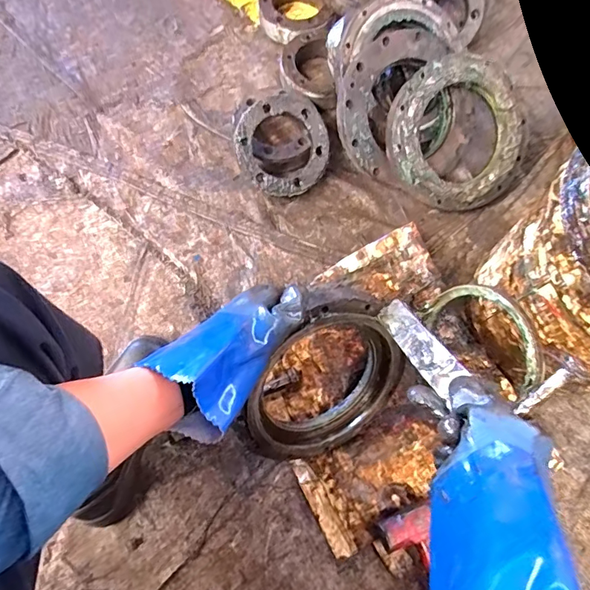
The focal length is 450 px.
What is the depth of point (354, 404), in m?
0.560
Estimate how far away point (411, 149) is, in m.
0.738
